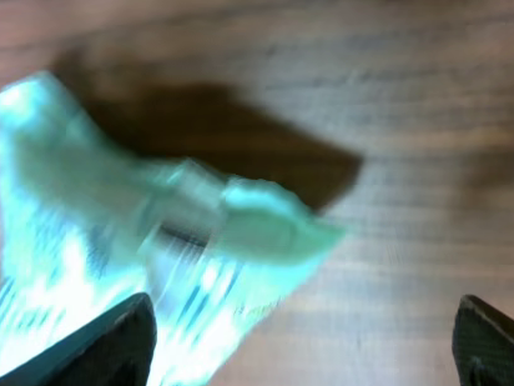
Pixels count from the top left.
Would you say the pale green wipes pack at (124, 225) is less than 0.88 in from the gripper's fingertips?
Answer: no
